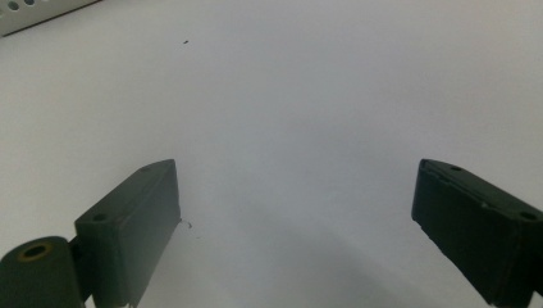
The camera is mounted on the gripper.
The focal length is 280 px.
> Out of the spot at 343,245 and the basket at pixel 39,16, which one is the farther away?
basket at pixel 39,16
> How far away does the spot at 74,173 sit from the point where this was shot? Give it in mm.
178
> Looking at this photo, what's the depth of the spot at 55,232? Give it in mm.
154
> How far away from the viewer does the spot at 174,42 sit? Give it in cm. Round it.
27
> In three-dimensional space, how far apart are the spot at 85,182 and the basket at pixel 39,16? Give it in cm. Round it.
25
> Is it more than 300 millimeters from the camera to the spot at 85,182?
No
